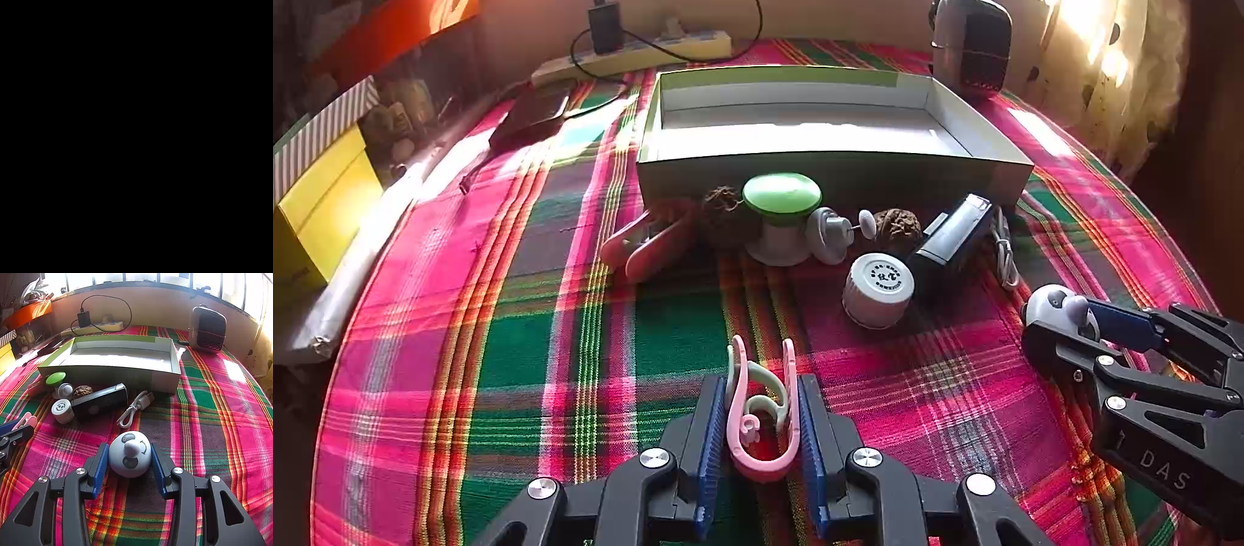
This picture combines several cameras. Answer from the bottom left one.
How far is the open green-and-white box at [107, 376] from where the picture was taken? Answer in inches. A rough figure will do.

7 in.

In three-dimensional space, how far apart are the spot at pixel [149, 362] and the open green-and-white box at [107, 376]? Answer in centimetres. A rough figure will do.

10 cm.

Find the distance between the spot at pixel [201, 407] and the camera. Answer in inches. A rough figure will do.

7 in.

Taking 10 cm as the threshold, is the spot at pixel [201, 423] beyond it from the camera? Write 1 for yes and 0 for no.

1

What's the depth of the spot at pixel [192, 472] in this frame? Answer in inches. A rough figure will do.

4 in.

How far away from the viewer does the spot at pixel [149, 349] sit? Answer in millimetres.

275 mm.

